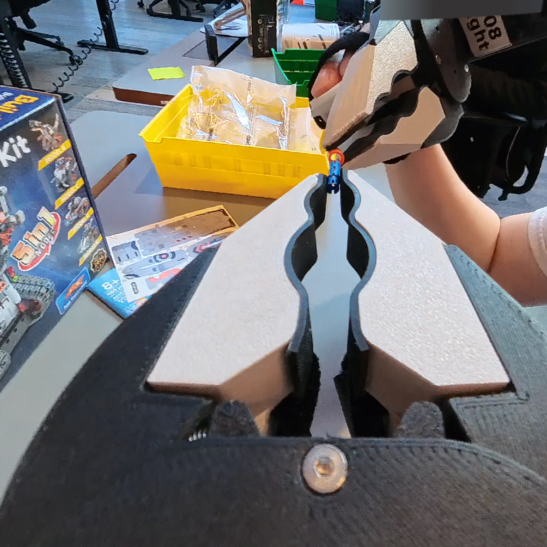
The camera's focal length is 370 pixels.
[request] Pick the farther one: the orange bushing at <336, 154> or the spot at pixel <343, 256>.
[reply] Probably the spot at pixel <343, 256>.
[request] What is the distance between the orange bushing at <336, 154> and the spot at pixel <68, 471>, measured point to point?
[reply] The distance is about 13.8 cm.
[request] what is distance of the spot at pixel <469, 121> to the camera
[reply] Its depth is about 96.9 cm.
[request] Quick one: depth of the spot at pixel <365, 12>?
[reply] About 122.3 cm.
